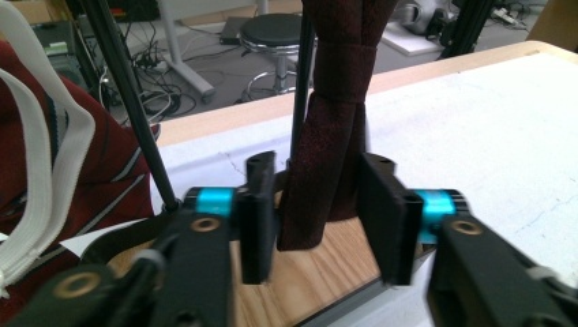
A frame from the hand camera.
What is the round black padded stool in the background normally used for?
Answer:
It is normally used for sitting on.
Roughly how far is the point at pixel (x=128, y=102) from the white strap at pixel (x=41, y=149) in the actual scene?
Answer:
Roughly 4.3 cm.
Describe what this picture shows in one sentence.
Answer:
A black two-fingered gripper with bright blue bands reaches toward a dark red strip of fabric hanging above a wood-grain surface, with a white tabletop and a cluttered room behind it.
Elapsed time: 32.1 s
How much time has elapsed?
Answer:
32.1 seconds
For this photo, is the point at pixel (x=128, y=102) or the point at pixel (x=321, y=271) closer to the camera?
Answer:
The point at pixel (x=128, y=102).
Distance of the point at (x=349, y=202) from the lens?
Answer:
Roughly 11.6 cm.
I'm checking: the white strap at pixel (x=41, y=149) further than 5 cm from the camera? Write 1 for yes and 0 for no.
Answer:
1
